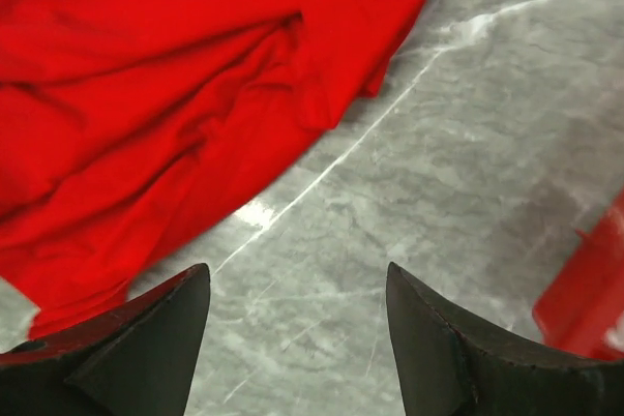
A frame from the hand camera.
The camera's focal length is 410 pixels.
(1) How far is it, along the gripper's heading, from the fingertips to the red cloth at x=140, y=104 (m)?
Solution: 0.149
(2) How far left or right should I steer the arm to line up with the red cloth (m)? Use signs: + is right.
Solution: -0.108
